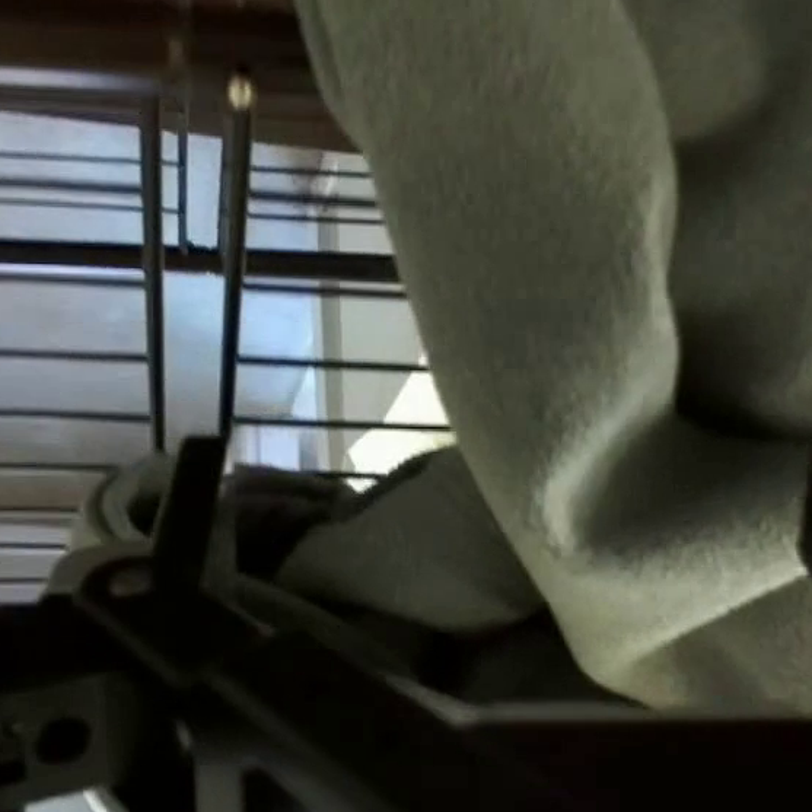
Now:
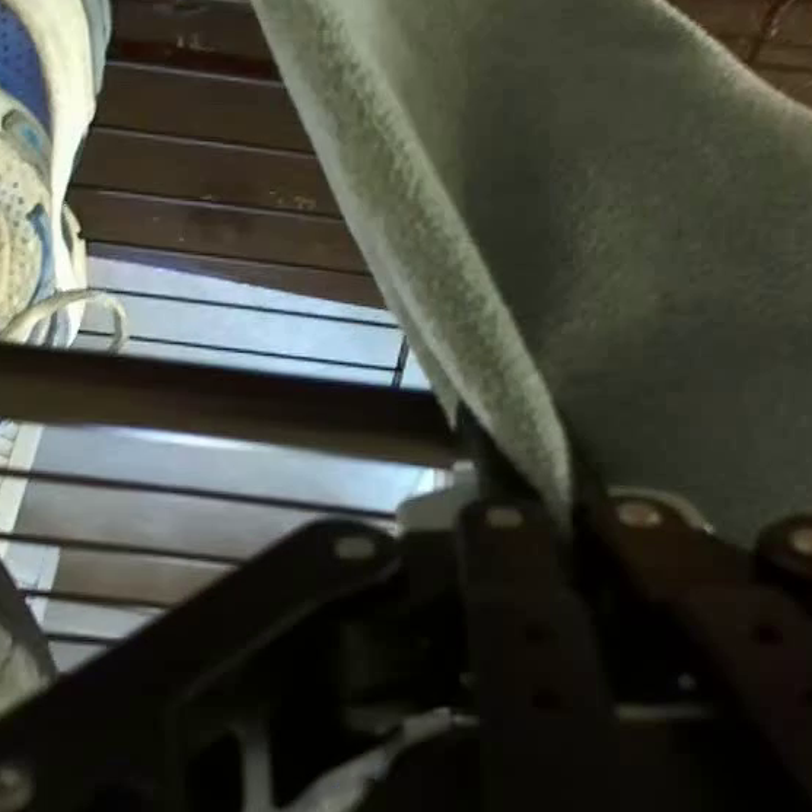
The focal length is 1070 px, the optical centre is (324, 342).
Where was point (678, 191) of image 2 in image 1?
out of view
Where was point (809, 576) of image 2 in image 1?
on the gripper
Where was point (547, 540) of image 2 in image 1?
on the gripper
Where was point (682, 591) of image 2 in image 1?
on the gripper
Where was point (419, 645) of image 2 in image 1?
on the gripper
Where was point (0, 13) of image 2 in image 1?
out of view
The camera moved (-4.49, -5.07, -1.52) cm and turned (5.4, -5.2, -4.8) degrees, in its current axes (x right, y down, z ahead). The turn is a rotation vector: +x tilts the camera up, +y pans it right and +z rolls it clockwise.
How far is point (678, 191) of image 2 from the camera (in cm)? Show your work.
Match in image 1: out of view, so can't triangulate
Depth ≈ 16.9 cm
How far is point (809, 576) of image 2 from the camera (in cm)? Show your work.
Match in image 1: it moves with the camera, so can't triangulate
Depth ≈ 11.5 cm
